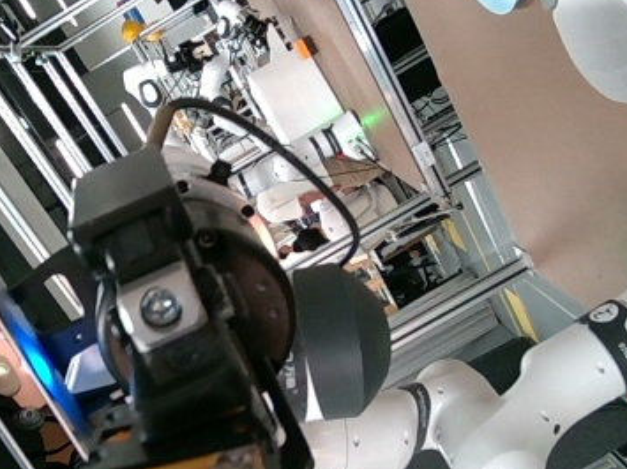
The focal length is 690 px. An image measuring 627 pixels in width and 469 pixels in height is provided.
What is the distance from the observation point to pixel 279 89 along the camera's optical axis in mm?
2835

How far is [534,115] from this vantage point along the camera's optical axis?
3.666 feet

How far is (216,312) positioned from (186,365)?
15 millimetres

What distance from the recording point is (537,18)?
93.7cm

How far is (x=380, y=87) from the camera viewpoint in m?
2.146

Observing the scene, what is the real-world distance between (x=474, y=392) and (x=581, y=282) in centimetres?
53.1

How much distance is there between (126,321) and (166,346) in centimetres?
1.1

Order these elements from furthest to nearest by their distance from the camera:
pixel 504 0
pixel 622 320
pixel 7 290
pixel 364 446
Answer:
pixel 504 0 > pixel 622 320 > pixel 364 446 > pixel 7 290

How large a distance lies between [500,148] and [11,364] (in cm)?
121.4

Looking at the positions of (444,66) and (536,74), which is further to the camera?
(444,66)

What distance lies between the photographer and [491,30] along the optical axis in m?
1.095

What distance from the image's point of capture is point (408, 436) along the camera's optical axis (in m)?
0.849

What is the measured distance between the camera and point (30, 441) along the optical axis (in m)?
0.272

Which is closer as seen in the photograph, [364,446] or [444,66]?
[364,446]

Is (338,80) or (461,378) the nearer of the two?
(461,378)

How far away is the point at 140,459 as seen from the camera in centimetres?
13.1

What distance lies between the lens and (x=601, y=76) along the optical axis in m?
0.535

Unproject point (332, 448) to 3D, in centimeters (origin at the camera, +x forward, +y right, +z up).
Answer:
(80.9, 2.3, -25.8)

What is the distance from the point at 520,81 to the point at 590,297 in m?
0.465

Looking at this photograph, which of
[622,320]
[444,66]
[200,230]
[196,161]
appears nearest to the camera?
[200,230]

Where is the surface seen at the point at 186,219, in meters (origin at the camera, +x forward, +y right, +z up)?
(0.158, -0.030, 0.003)

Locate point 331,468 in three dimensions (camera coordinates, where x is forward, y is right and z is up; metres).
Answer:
(0.813, 0.021, -0.283)
